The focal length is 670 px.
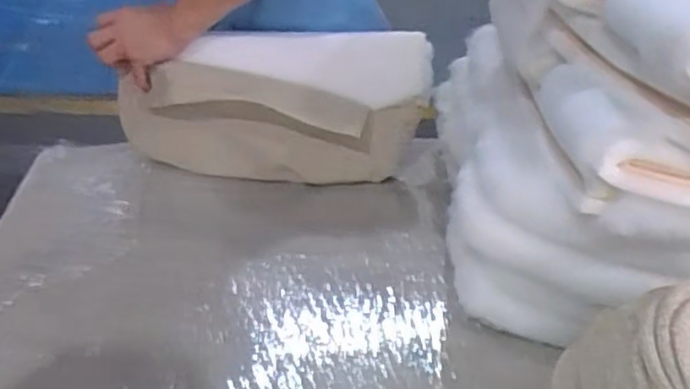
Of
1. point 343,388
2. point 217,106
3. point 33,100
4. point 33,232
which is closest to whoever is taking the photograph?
point 343,388

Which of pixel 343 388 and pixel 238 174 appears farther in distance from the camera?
pixel 238 174

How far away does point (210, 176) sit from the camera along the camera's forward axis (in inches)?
41.57

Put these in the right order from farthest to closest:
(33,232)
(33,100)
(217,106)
1. (33,100)
2. (217,106)
3. (33,232)

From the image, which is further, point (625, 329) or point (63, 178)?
point (63, 178)

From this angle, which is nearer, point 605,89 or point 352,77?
point 605,89

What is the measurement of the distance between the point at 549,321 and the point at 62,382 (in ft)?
1.796

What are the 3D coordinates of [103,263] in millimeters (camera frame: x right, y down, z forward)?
(-310, 89, 866)

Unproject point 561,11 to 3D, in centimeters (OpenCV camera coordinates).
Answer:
(23.2, -19.5, 72.0)

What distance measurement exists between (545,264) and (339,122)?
34.3cm

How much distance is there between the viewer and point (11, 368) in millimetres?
737

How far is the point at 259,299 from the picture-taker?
0.833m

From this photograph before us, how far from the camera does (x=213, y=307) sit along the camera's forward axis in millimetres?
824

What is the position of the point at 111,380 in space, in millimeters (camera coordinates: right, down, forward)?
(-257, 204, 740)

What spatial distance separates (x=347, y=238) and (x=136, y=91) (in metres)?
0.383

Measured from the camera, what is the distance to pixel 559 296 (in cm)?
75.8

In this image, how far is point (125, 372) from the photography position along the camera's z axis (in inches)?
29.55

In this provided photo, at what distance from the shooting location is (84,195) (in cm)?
97.0

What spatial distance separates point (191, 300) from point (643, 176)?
53.1 centimetres

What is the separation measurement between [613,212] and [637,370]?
0.162m

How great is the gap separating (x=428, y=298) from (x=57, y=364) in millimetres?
442

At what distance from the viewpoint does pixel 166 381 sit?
74.5 cm

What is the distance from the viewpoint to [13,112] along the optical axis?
8.443 feet
